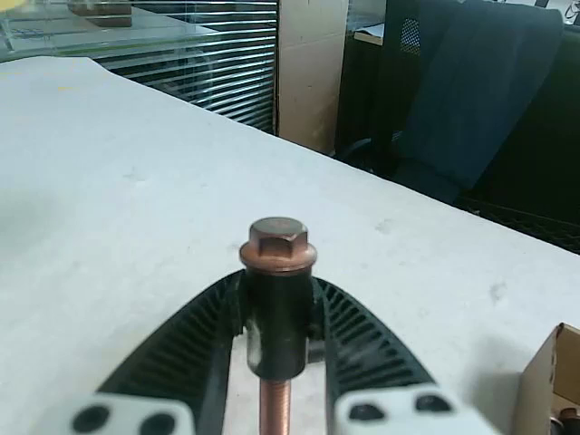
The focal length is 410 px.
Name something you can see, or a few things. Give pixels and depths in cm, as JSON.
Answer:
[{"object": "black sleeve", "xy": [275, 326], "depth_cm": 10.6}, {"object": "copper bolt", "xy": [278, 244], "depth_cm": 10.7}]

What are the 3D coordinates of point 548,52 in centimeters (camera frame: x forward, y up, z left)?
(39.6, 16.0, -24.1)

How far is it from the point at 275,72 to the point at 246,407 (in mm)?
811

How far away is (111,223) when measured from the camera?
33.0 centimetres

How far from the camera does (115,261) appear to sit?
0.29m

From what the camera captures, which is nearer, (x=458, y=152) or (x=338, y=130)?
(x=458, y=152)

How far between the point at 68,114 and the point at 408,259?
41.9 cm

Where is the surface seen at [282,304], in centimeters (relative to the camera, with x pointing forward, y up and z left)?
(10.6, -2.3, 0.4)

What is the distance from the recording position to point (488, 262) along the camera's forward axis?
36.8cm

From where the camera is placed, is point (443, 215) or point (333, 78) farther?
point (333, 78)

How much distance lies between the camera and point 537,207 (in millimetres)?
605

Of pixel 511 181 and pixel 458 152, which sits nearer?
pixel 458 152

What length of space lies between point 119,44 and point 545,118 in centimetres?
65.2

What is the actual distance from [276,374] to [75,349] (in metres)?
0.17

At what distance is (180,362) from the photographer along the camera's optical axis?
86 millimetres

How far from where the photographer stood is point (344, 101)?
3.799ft

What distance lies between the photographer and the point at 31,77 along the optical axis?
0.56 m

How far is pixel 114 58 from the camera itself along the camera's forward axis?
2.270 feet
